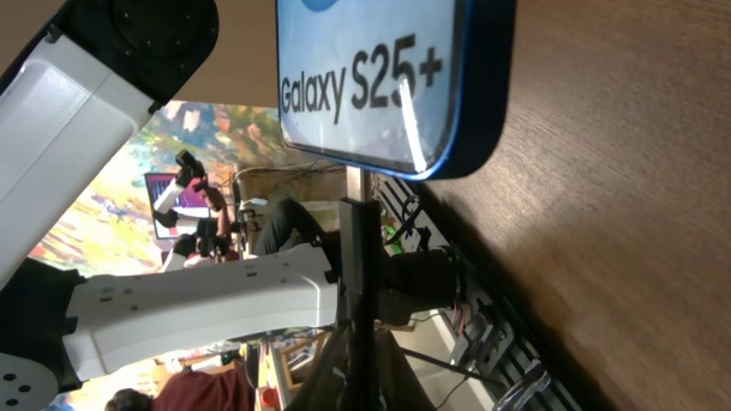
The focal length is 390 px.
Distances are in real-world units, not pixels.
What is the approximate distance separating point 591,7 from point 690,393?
27.2cm

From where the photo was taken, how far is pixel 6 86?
19.2 cm

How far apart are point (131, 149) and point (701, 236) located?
267.6cm

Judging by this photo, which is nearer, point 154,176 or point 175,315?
point 175,315

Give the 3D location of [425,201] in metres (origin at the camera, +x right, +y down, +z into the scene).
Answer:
(0.076, -0.005, 0.494)

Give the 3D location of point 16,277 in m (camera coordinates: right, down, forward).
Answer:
(-0.250, 0.052, 0.276)

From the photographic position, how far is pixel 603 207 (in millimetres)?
288

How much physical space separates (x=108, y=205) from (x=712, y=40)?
2862 millimetres

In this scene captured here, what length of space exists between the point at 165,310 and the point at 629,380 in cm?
33.9

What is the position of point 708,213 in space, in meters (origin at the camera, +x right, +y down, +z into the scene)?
(0.203, 0.005, 0.228)

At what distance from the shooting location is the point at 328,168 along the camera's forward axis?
2631 millimetres

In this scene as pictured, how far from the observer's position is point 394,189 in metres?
0.54

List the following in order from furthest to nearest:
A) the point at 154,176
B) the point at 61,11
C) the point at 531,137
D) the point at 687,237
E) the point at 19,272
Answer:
the point at 154,176 → the point at 531,137 → the point at 19,272 → the point at 687,237 → the point at 61,11

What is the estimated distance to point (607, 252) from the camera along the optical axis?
286mm

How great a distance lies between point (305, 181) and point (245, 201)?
1.510 feet

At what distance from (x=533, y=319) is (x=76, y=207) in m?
2.81

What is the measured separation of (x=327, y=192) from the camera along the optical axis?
260.5 centimetres

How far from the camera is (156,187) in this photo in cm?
234.0

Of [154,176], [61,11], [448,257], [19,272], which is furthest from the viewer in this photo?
[154,176]

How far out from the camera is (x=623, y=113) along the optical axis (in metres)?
0.27

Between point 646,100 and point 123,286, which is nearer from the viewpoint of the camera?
point 646,100

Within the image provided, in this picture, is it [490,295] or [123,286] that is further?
[490,295]

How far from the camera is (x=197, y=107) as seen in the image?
234.6 cm
